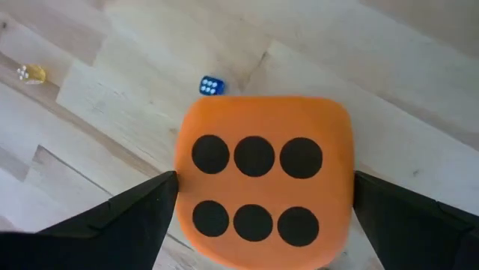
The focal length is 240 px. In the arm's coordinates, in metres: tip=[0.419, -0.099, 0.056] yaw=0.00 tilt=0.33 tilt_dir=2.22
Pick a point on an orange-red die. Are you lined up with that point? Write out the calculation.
Orange-red die: at (261, 123)
Where the gripper would land: (264, 179)
Gap right in the picture ≈ 0.000 m
Gap up in the picture ≈ 0.025 m
Picture right, in the arm's axes = (cos(yaw), sin(yaw)) = (cos(0.00), sin(0.00)) = (1.000, 0.000)
Picture up, in the arm's axes = (-sin(yaw), cos(yaw)) = (0.000, 1.000)
Move = gap right × picture right + gap up × picture up = 0.000 × (1.000, 0.000) + 0.025 × (0.000, 1.000) = (0.000, 0.025) m
Goal = tip + move = (0.419, -0.099) + (0.000, 0.025) = (0.419, -0.074) m
Length of the move = √(0.000² + 0.025²) = 0.025 m
Lined up (within 0.02 m)? 0.025 ≥ 0.02, so no
